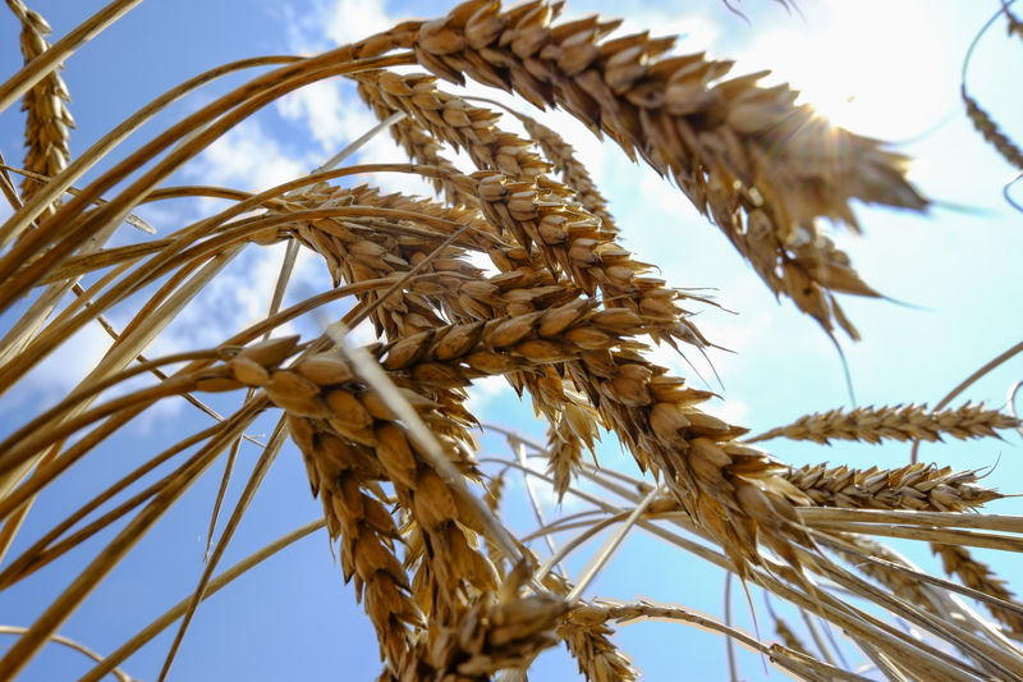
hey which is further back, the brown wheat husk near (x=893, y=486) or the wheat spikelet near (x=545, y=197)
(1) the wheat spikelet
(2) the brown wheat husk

(2) the brown wheat husk

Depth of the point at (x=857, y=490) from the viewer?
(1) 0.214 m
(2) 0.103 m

(1) 0.214 m

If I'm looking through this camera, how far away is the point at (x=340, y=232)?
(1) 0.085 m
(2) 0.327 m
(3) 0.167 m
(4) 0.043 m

(3) 0.167 m

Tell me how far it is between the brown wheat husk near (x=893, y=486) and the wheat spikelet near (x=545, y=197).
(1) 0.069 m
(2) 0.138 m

(2) 0.138 m

